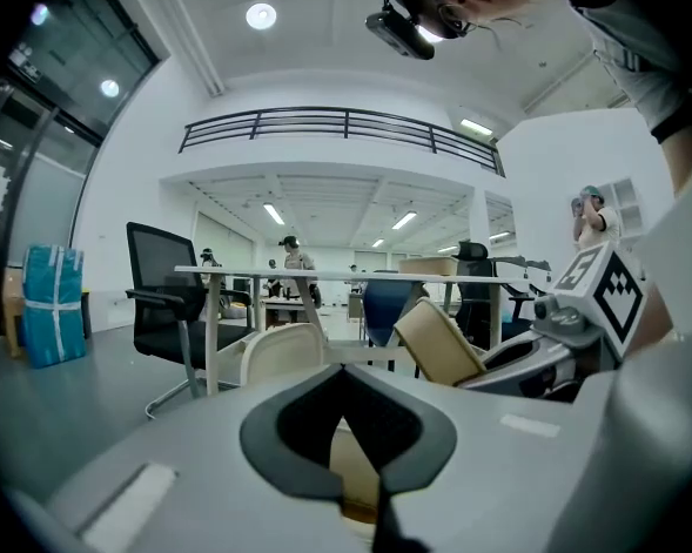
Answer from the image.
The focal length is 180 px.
Along the camera's viewing axis, point (414, 167) is two hundred nineteen centimetres out.
Along the camera's viewing axis, point (445, 140) is two hundred forty-eight centimetres out.
Along the camera's viewing axis, point (202, 217) is three hundred twenty-seven centimetres out.
Along the camera's viewing axis, point (232, 312) is three hundred sixty-six centimetres out.
Along the camera's viewing axis, point (478, 213) is two hundred thirty-one centimetres out.
Along the camera's viewing axis, point (369, 317) is one hundred six centimetres out.
Point (423, 213) sits three hundred eighty-eight centimetres from the camera.
